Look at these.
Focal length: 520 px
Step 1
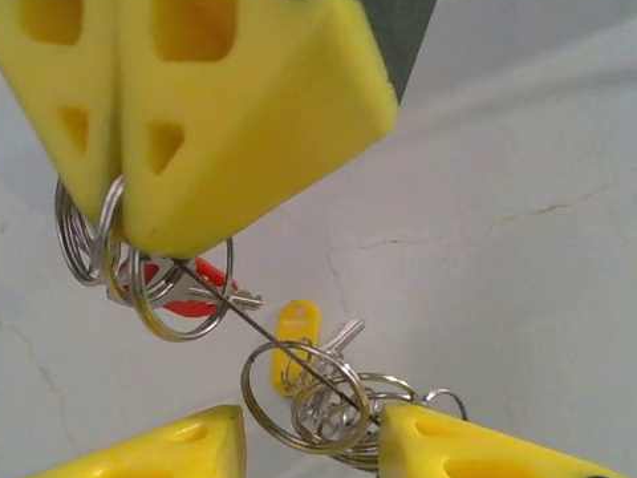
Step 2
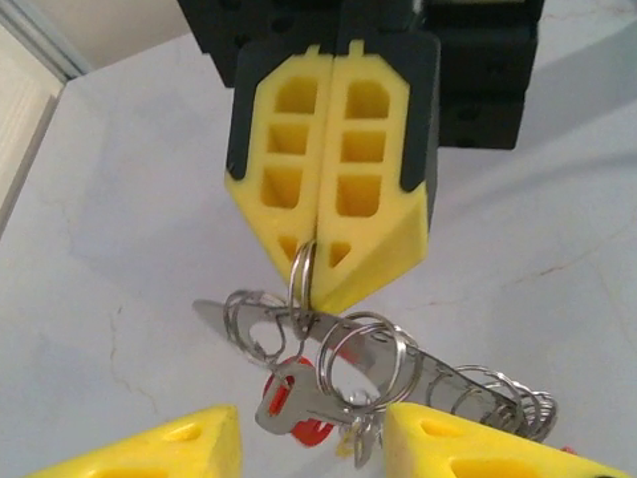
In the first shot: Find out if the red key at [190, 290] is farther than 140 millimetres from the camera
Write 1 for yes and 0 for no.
0
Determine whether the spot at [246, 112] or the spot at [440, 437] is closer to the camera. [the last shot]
The spot at [440, 437].
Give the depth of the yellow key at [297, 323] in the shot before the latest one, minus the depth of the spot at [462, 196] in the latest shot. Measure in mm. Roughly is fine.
-126 millimetres.
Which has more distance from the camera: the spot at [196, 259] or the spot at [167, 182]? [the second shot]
The spot at [167, 182].
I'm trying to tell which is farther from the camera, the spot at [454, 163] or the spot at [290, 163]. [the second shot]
The spot at [454, 163].
